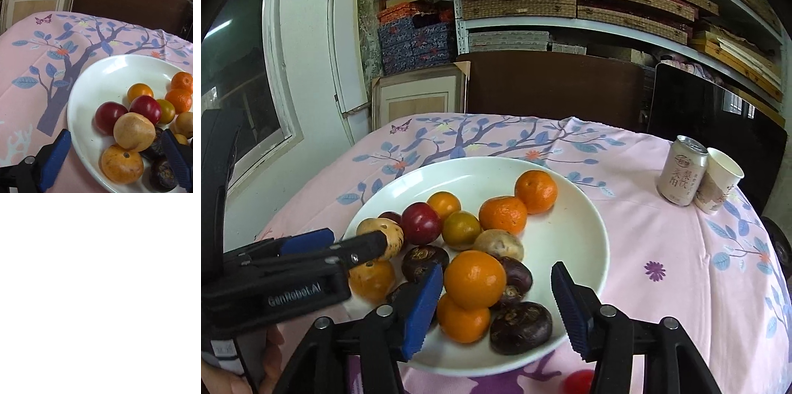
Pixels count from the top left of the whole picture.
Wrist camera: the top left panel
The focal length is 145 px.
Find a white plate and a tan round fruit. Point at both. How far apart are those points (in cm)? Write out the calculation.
White plate: pixel (94, 80), depth ~ 20.9 cm
Tan round fruit: pixel (134, 131), depth ~ 12.0 cm
Difference in the image plane ~ 6.9 cm
Depth difference = 20.9 - 12.0 = 8.9 cm
Straight-line distance = sqrt(difference in the image plane**2 + depth difference**2) = sqrt(6.9**2 + 8.9**2) = 11.3 cm
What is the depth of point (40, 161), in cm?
7.0
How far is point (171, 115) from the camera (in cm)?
18.3
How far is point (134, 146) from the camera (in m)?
0.123
